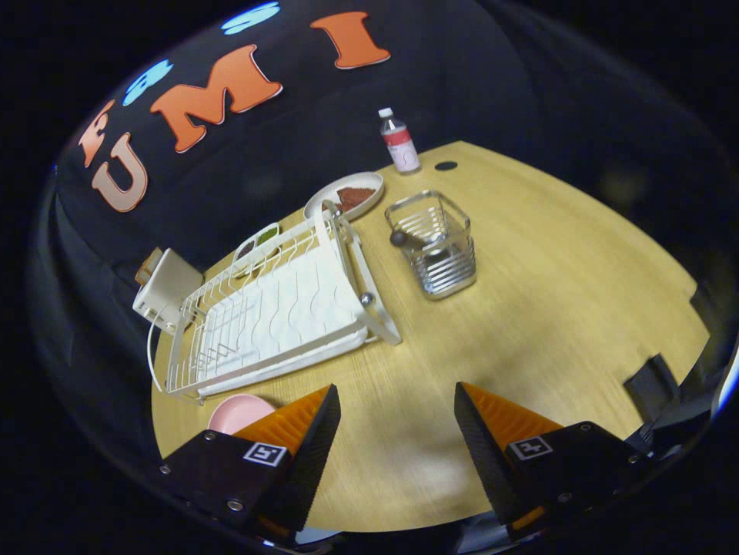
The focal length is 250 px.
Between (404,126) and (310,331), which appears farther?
(404,126)

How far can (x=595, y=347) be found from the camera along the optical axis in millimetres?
156

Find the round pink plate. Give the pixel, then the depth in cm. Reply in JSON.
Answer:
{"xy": [239, 412], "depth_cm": 26.3}

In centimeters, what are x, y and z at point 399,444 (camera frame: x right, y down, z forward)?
(2.3, 16.9, 17.6)

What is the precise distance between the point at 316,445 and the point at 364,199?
50.2 cm

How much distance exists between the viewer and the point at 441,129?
0.618 m

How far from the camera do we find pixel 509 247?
0.950 ft

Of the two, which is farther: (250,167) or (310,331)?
(250,167)

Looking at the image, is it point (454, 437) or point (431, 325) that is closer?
point (454, 437)

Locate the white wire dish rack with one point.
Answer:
(269, 316)

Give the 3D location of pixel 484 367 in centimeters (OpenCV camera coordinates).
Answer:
(10.4, 9.4, 20.1)

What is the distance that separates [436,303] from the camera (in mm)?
279

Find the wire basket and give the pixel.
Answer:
[436,245]

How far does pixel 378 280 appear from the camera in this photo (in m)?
0.345

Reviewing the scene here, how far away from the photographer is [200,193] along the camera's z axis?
0.602m

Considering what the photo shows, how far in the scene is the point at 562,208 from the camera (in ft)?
0.960

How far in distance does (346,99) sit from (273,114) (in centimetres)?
19.8

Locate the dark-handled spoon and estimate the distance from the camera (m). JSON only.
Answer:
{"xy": [406, 239], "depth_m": 0.233}

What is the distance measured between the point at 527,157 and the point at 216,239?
105.0cm

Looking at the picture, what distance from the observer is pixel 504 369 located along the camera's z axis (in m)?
0.190

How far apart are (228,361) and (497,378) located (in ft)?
1.285
